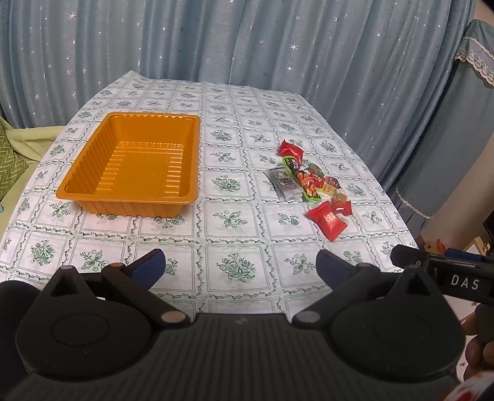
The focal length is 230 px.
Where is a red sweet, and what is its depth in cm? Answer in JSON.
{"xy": [287, 149], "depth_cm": 52.5}
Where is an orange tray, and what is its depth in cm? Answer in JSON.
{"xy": [138, 166], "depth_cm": 42.5}
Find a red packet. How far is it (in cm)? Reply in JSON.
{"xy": [323, 215], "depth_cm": 38.7}
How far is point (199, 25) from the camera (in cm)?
75.9
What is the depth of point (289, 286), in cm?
30.3
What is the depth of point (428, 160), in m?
1.010
